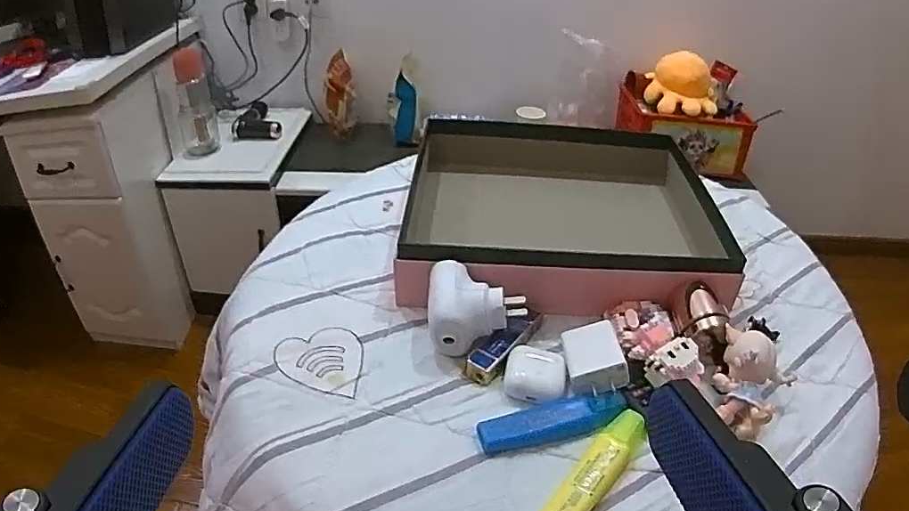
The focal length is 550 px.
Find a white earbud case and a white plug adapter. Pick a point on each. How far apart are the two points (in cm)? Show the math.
White earbud case: pixel (535, 371), depth: about 35.4 cm
White plug adapter: pixel (457, 306), depth: about 37.2 cm
Difference across the image: about 6.7 cm
Depth difference = 37.2 - 35.4 = 1.8 cm
Distance = sqrt(difference across the image^2 + depth difference^2) = sqrt(6.7^2 + 1.8^2) = 6.9 cm
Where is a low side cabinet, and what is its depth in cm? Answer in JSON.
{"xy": [242, 157], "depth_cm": 125.8}
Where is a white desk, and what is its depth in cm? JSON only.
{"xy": [11, 104], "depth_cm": 92.7}
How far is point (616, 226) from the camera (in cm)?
51.8
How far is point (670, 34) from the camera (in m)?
1.27
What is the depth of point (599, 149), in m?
0.58
